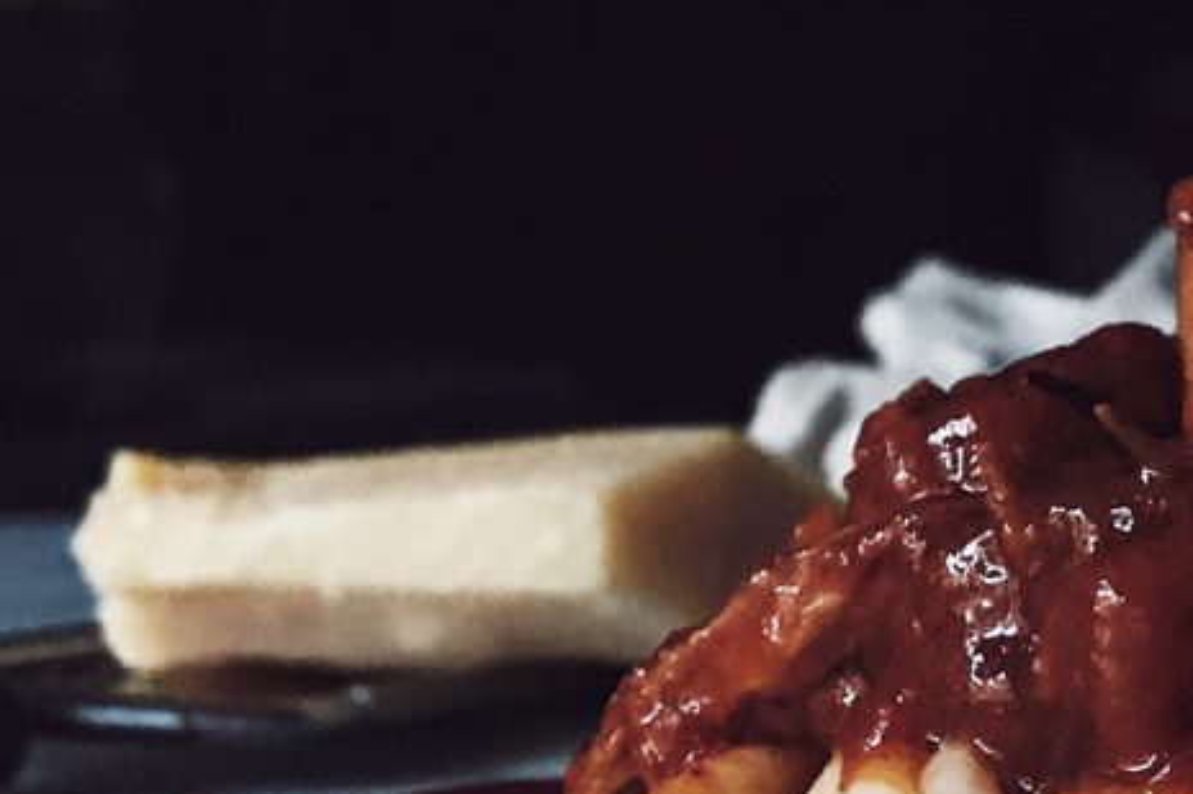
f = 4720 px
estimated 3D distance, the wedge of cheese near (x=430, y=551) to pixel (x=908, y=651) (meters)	0.198
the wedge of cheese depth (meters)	0.671
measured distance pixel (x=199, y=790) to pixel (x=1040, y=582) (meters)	0.213
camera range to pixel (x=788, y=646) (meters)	0.491
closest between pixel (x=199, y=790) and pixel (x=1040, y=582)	pixel (x=1040, y=582)
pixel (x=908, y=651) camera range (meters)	0.485
